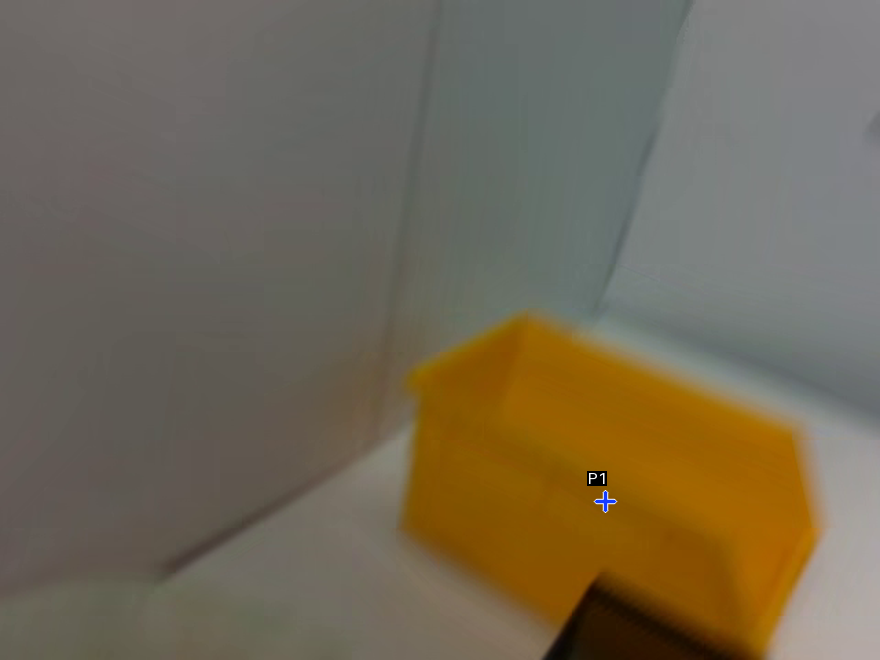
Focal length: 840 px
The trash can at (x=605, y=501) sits 42.8 centimetres from the camera.
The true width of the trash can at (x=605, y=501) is 23.7 centimetres.
